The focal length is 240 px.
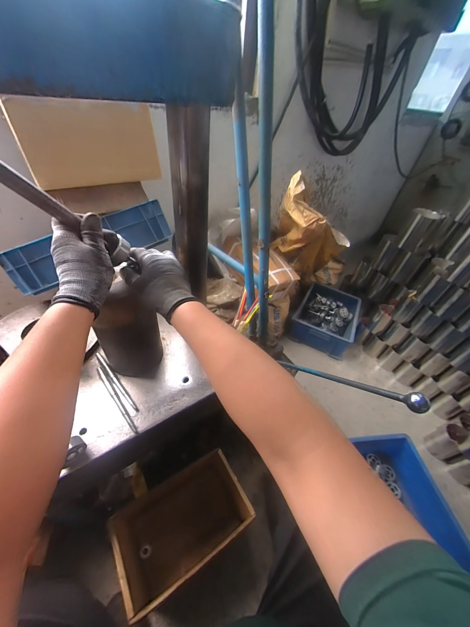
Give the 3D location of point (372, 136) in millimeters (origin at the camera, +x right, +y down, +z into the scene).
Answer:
(733, -940, 1263)

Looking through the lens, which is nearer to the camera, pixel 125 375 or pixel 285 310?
pixel 125 375

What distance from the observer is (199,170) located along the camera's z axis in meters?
0.385

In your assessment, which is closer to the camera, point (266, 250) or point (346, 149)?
point (266, 250)

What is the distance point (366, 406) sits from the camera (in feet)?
3.539

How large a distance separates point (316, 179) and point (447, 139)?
0.861 meters

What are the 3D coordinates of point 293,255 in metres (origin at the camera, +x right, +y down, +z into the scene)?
(0.303, -0.300, 1.228)

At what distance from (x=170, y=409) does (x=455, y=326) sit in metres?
1.054

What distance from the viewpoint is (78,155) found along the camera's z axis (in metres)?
0.598

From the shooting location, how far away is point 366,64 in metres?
0.928

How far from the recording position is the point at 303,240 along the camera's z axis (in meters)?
1.097

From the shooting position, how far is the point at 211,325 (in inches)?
13.47

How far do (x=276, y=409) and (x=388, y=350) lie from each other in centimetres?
115.1

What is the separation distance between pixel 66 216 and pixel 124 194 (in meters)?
0.444

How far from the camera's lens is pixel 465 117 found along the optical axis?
1.354 metres

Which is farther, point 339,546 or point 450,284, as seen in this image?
point 450,284

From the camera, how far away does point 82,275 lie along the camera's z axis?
32.1 cm

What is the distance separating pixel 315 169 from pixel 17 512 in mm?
1572

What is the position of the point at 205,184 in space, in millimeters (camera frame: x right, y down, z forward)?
(-50, -222, 410)

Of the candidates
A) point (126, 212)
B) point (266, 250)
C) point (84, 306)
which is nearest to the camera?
point (84, 306)

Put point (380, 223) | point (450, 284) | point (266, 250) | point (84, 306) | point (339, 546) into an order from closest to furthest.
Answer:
point (339, 546) < point (84, 306) < point (266, 250) < point (450, 284) < point (380, 223)

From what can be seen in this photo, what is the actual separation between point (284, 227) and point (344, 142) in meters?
0.543

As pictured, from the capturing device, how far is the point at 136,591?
49.2 centimetres
